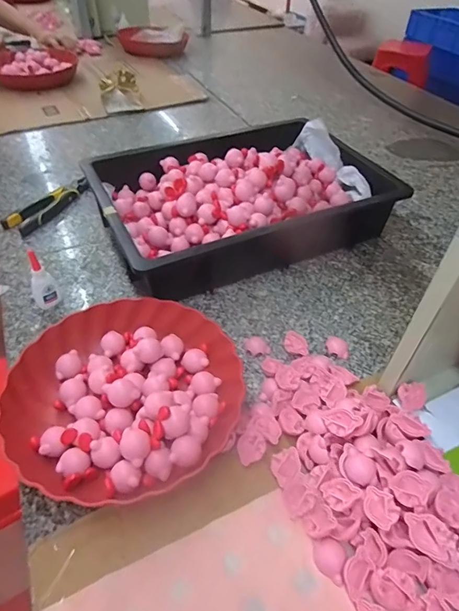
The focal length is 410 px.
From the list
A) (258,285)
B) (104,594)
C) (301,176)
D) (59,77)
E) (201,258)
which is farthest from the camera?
(59,77)

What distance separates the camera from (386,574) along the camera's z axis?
335 mm

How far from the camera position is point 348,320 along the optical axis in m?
0.558

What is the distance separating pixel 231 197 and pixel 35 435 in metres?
0.405

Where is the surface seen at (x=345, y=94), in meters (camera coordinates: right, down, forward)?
(0.313, -0.570, 1.108)

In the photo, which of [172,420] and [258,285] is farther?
[258,285]

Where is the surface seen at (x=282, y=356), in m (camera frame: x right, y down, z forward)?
(0.066, 0.064, 0.514)

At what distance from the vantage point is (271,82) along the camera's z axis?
1.182m

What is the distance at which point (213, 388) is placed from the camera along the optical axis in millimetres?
455

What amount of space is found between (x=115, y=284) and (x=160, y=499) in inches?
12.51

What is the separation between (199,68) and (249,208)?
0.920 m

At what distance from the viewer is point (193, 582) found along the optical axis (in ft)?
1.112

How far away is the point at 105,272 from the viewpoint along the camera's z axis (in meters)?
0.615

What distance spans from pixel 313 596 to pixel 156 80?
1225mm

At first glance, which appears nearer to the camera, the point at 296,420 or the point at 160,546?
the point at 160,546

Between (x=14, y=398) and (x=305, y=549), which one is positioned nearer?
(x=305, y=549)

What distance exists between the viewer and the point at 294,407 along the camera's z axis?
44.2 cm

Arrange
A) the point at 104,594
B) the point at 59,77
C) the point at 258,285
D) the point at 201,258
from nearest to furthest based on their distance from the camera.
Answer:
the point at 104,594 < the point at 201,258 < the point at 258,285 < the point at 59,77

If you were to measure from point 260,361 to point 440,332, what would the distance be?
0.669ft

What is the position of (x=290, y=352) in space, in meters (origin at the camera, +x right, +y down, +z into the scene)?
(0.076, 0.058, 0.509)

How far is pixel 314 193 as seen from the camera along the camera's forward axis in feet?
2.182

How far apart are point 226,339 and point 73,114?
2.712 ft

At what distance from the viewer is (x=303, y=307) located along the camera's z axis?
1.877 feet
